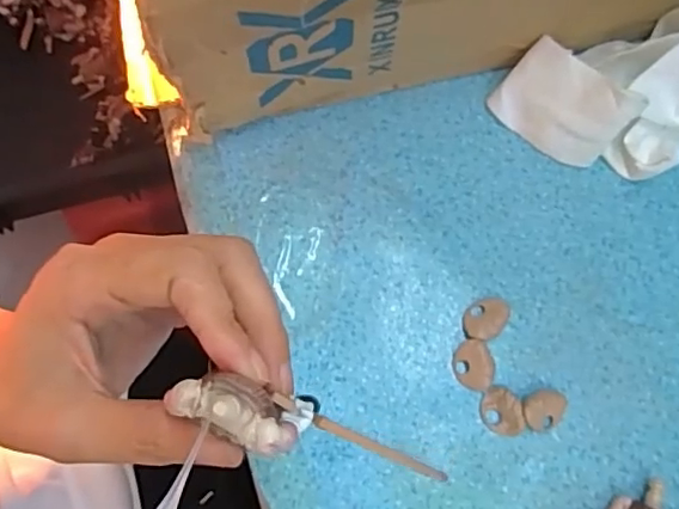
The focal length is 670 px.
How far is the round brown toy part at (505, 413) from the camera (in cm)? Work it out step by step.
Edges: (502, 386), (502, 435)
True size ≈ 2.4 cm
Size in pixels = 435 − 386 = 49 px
Depth = focal length × true size / size in pixels = 670 × 2.4 / 49 = 32.8 cm
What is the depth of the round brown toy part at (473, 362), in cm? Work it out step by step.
Edges: (474, 339), (474, 390)
True size ≈ 2.5 cm
Size in pixels = 390 − 339 = 51 px
Depth = focal length × true size / size in pixels = 670 × 2.5 / 51 = 32.8 cm
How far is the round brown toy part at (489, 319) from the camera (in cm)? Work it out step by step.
Edges: (462, 317), (509, 317)
True size ≈ 2.4 cm
Size in pixels = 509 − 462 = 47 px
Depth = focal length × true size / size in pixels = 670 × 2.4 / 47 = 34.2 cm
